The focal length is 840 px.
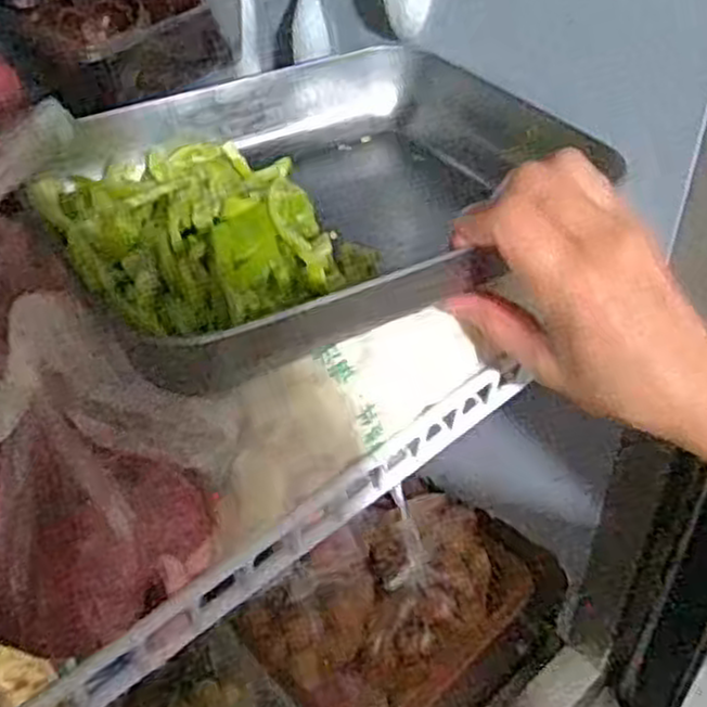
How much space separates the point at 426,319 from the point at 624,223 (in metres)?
0.097

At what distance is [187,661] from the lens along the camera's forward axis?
502mm

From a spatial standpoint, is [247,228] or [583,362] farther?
[247,228]

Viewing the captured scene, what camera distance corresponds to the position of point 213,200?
15.30 inches

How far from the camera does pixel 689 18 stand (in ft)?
1.173

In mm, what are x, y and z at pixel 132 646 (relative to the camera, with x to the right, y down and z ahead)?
(-80, 106, 308)

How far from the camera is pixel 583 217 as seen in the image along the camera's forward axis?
31.2 centimetres

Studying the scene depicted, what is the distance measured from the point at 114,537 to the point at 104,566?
10mm

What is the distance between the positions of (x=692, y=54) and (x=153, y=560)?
30.9cm

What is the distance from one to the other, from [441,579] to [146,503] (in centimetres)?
35.0

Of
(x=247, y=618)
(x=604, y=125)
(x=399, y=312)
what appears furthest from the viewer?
(x=247, y=618)

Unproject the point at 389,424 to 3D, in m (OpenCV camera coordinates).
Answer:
(0.016, 0.031, 0.370)

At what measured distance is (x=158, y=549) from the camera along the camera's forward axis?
1.026ft

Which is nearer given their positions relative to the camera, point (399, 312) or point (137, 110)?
point (399, 312)

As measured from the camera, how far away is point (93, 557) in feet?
0.998

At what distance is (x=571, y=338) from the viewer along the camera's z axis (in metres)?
0.319

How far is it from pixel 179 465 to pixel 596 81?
27.2 centimetres

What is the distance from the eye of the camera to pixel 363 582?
61.9 cm

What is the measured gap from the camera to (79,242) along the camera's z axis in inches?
13.94

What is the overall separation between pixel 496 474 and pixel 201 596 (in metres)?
0.347

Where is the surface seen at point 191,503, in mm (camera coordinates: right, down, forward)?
(-62, 57, 322)

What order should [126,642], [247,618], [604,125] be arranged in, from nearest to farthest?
[126,642] → [604,125] → [247,618]
